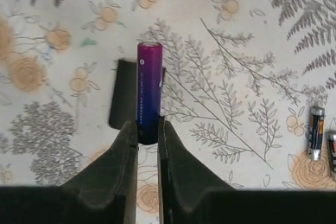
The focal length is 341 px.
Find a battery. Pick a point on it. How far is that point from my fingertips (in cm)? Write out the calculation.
Where the fingertips would meet: pixel (149, 128), depth: about 14.9 cm
Battery: pixel (149, 72), depth: about 13.2 cm
Ahead = object depth - fingertip depth = 13.2 - 14.9 = -1.7 cm
Right of the fingertips: about 0.0 cm
Down from the fingertips: about -2.4 cm
Distance = sqrt(ahead^2 + right^2 + down^2) = sqrt((-1.7)^2 + 0.0^2 + (-2.4)^2) = 2.9 cm
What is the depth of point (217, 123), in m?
0.28
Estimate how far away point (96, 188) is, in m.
0.08
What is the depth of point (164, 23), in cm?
26.3
